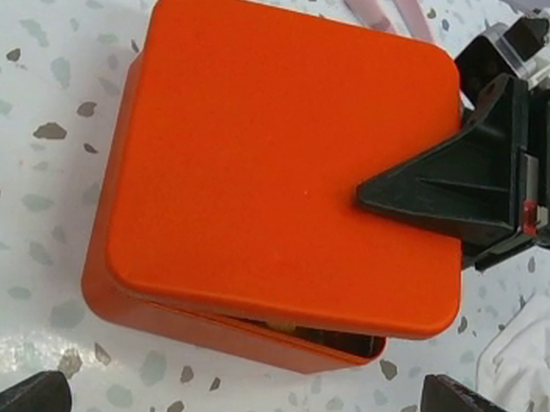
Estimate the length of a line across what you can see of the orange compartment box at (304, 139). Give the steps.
Actual span ≈ 20.3 cm
Opposite edges: (255, 359), (331, 21)
Span in the image = sqrt((331 - 255)^2 + (359 - 21)^2) = 346 px
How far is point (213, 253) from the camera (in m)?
0.295
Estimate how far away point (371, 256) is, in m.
0.309
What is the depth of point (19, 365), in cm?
31.0
